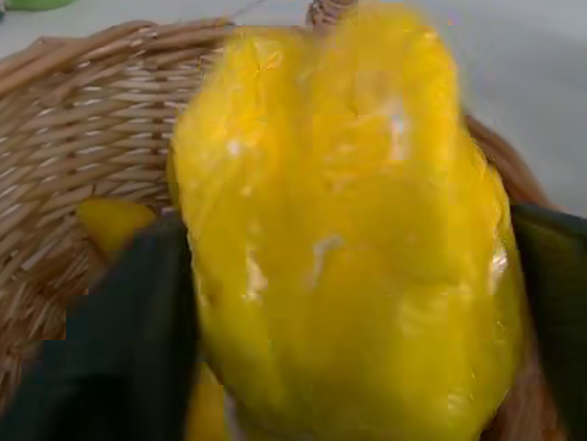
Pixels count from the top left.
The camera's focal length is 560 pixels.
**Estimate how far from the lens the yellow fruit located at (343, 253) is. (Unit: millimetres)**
71 millimetres or so.

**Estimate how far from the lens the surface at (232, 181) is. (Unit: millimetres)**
77 millimetres or so.

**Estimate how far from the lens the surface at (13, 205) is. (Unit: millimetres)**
200 millimetres or so.

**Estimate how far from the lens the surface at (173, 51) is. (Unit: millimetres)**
204 millimetres or so.

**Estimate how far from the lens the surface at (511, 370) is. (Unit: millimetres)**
80 millimetres or so.

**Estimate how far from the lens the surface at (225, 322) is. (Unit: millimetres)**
75 millimetres or so.

